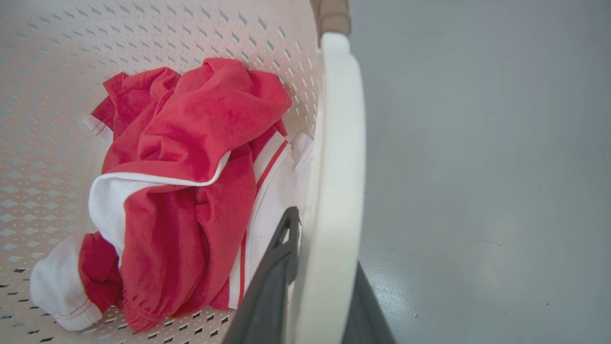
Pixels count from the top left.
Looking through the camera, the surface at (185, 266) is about 0.14 m away.
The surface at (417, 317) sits 0.19 m from the camera.
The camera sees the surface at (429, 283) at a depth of 0.20 m.
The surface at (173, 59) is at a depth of 0.16 m.
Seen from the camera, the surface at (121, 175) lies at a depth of 0.12 m.
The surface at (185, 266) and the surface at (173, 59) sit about 0.14 m from each other.
